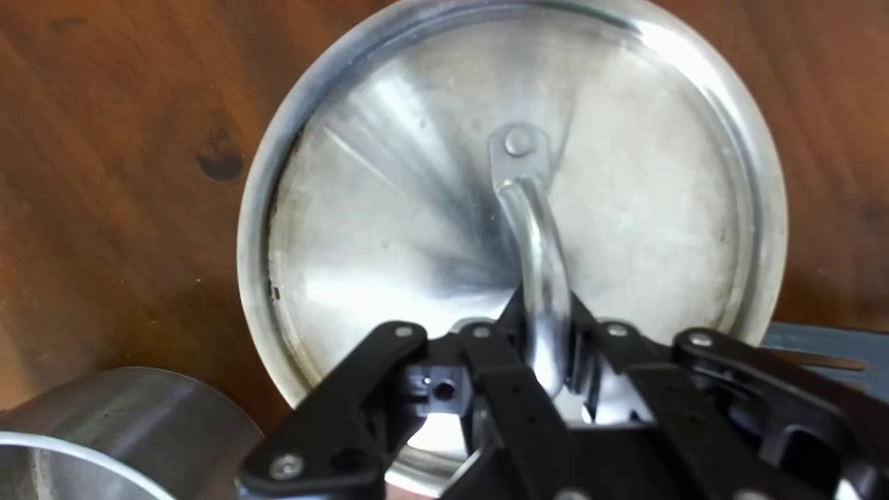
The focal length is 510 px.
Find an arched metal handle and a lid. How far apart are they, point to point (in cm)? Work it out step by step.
Arched metal handle: at (519, 141), depth ≈ 16.5 cm
Lid: at (375, 235), depth ≈ 17.4 cm
Difference in the image plane ≈ 5.7 cm
Depth difference = 17.4 − 16.5 = 0.9 cm
Distance = √(difference in the image plane² + depth difference²) = √(5.7² + 0.9²) = 5.8 cm
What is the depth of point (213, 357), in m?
0.249
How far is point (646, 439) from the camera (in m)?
0.092
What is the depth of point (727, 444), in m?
0.080
